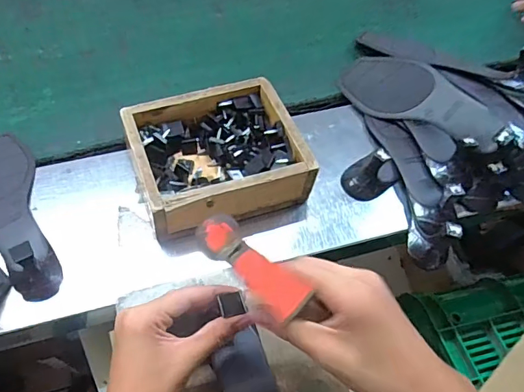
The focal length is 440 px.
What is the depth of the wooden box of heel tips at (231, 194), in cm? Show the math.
Endpoints: (136, 183), (304, 138)
Actual span ≈ 19.5 cm
Span in the image = √((304 − 136)² + (183 − 138)²) = 174 px
Depth = focal length × actual span / span in the image = 440 × 19.5 / 174 = 49.3 cm
